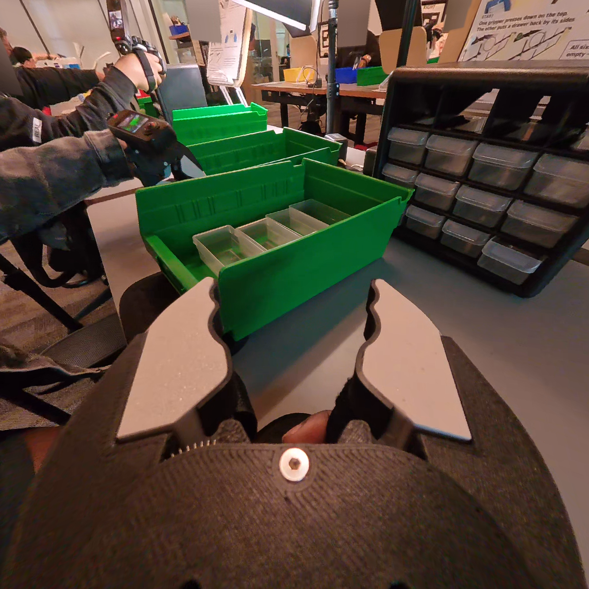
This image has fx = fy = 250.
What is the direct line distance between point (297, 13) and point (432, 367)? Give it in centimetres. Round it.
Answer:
around 95 cm
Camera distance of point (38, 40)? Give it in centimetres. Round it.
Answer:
around 426 cm
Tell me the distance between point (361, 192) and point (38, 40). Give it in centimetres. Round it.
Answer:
around 730 cm
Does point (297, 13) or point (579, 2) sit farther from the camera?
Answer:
point (297, 13)
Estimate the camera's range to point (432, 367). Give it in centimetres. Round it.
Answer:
around 8 cm
